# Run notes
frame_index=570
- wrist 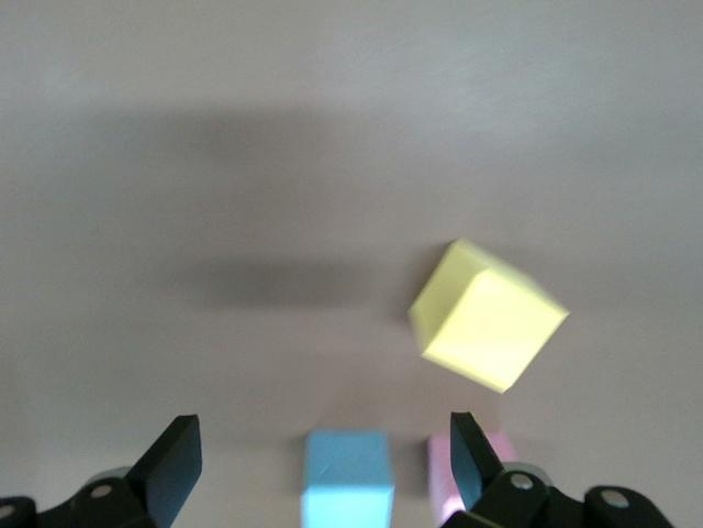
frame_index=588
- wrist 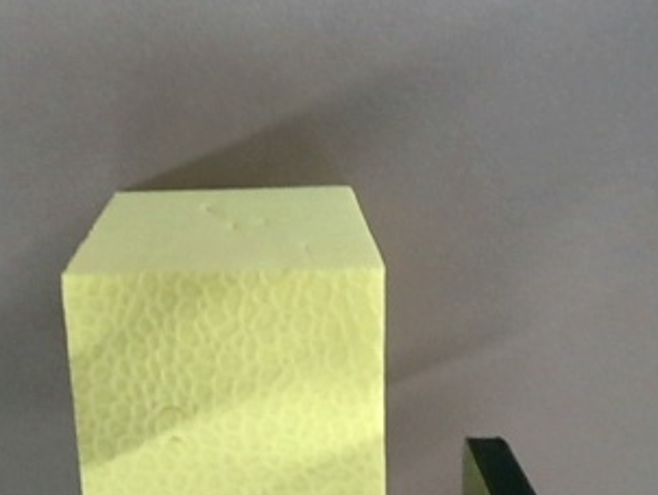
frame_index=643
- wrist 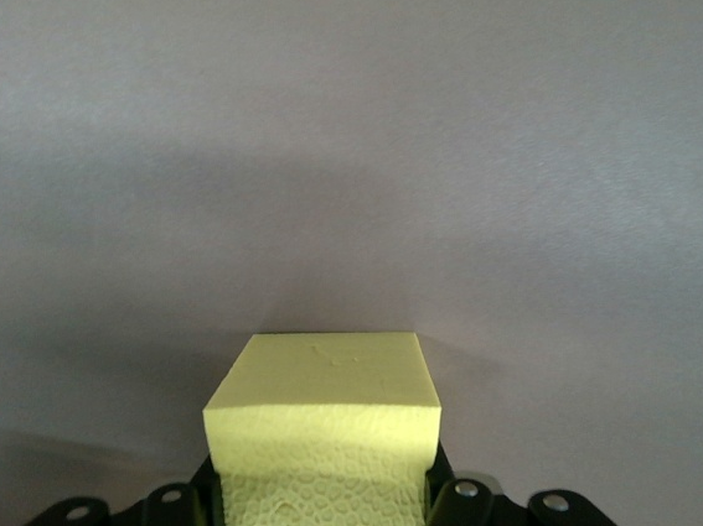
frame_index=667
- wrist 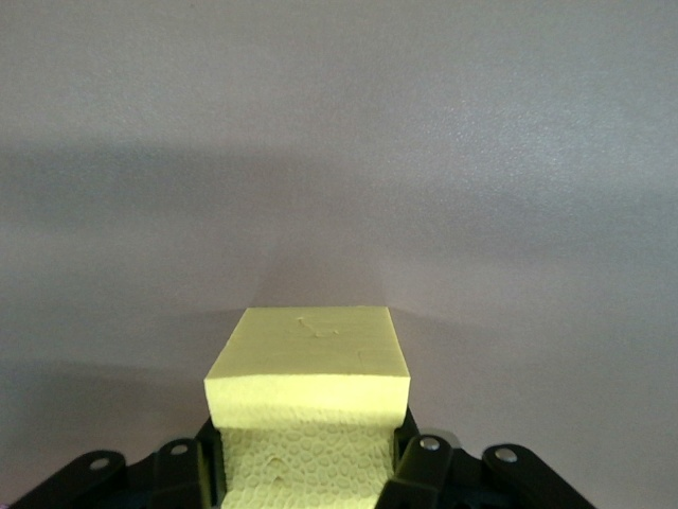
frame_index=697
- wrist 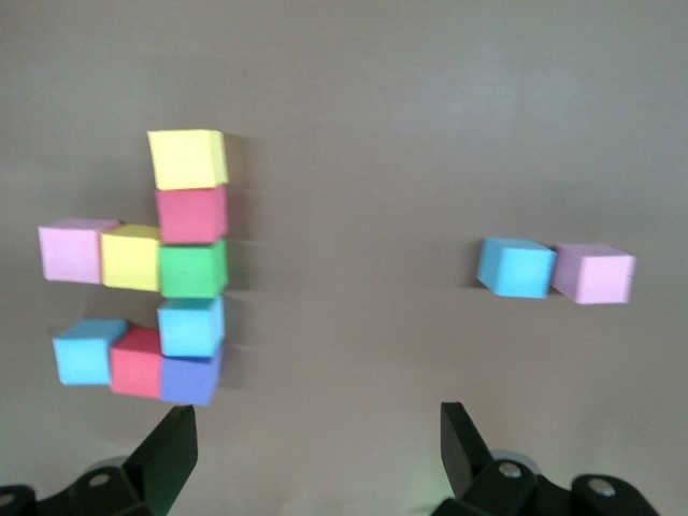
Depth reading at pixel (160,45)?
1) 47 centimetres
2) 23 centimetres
1)
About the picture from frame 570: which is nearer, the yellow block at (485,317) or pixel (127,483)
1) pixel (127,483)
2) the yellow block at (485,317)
1)
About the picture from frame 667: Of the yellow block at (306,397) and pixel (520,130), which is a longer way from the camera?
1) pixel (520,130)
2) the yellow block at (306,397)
1)
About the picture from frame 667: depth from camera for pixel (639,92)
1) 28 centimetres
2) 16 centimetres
2)
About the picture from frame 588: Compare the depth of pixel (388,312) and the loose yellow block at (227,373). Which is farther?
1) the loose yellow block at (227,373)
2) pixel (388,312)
2)
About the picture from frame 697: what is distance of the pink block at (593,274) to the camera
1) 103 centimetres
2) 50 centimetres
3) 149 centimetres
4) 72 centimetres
2)
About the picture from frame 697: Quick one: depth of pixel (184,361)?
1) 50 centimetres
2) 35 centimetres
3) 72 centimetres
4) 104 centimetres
1)
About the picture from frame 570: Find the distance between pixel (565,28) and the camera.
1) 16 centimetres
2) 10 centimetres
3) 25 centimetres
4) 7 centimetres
3)
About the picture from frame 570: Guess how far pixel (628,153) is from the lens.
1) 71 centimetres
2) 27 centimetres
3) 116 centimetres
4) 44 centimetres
2)
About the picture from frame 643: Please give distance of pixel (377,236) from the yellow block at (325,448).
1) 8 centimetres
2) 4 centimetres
1)
